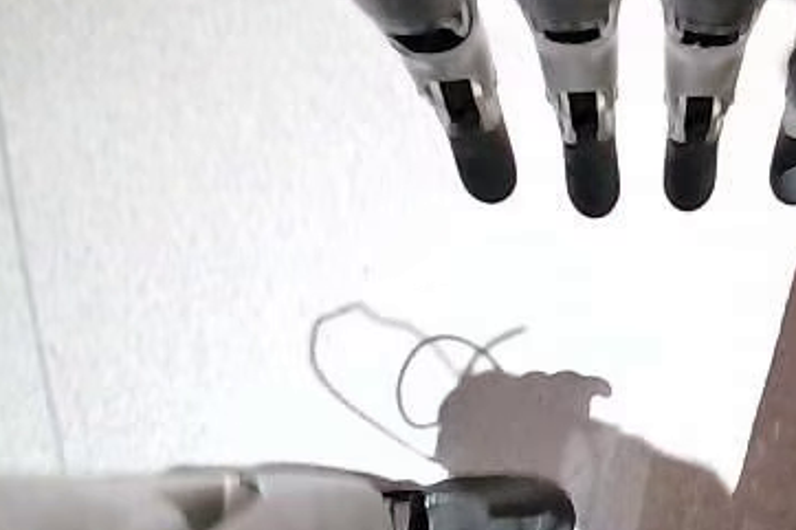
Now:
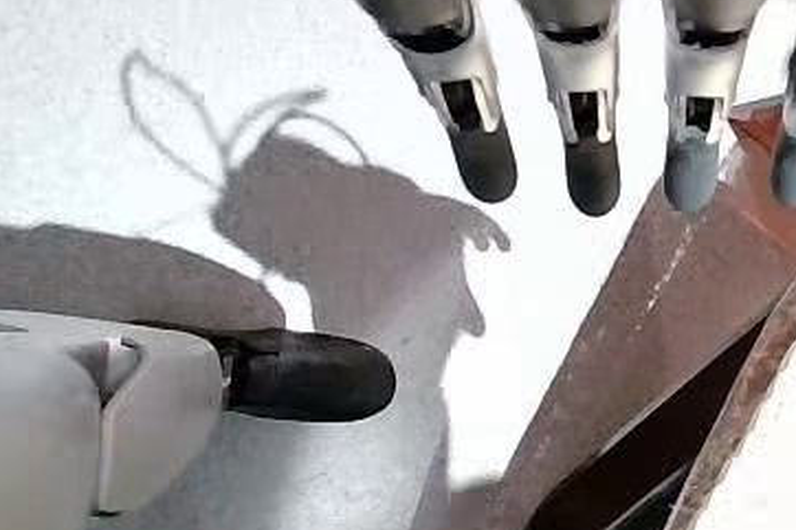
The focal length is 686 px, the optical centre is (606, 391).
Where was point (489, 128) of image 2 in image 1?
on the gripper
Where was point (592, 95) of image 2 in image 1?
on the gripper
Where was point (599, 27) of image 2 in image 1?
on the gripper
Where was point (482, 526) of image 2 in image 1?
out of view
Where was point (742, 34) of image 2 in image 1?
on the gripper
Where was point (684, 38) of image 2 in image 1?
on the gripper
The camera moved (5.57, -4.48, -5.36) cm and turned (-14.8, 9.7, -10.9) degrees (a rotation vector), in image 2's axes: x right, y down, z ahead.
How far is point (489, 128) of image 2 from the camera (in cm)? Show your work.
Same point in image 1: it moves with the camera, so can't triangulate
Depth by eye: about 15.0 cm
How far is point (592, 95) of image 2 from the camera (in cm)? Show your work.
Same point in image 1: it moves with the camera, so can't triangulate
Depth by eye: about 15.9 cm
